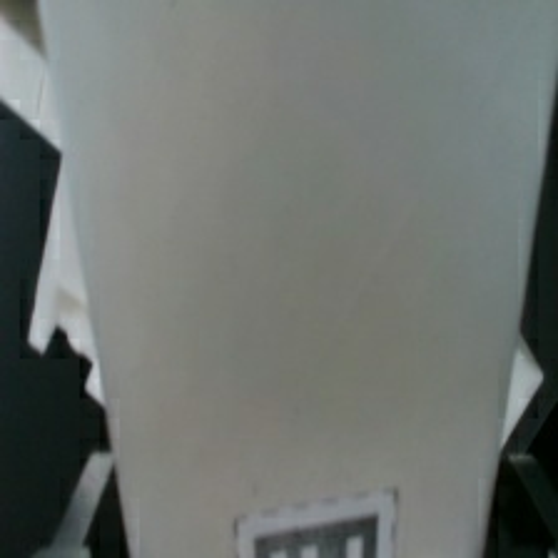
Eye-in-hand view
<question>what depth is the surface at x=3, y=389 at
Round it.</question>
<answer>about 26 cm</answer>
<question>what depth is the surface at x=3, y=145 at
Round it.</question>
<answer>about 21 cm</answer>
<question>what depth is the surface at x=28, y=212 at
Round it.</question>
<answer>about 23 cm</answer>
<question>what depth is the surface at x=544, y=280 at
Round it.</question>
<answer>about 25 cm</answer>
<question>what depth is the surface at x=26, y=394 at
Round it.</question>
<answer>about 26 cm</answer>
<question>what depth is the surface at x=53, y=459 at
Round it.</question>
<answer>about 28 cm</answer>
